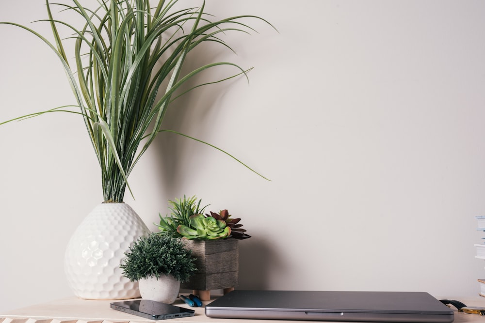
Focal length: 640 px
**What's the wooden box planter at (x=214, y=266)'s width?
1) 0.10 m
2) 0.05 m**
1) 0.10 m

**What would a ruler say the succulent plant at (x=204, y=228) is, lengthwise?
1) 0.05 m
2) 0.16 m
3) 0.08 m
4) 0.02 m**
3) 0.08 m

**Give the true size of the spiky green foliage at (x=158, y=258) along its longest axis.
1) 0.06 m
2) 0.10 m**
2) 0.10 m

